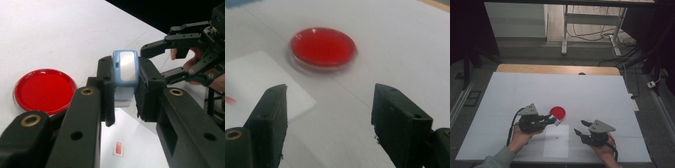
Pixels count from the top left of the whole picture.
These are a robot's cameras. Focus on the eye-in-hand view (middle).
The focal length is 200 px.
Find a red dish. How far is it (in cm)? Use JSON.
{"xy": [323, 47], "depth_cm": 22.7}
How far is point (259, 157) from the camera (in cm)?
7.3
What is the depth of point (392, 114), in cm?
8.1
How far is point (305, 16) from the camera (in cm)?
30.9
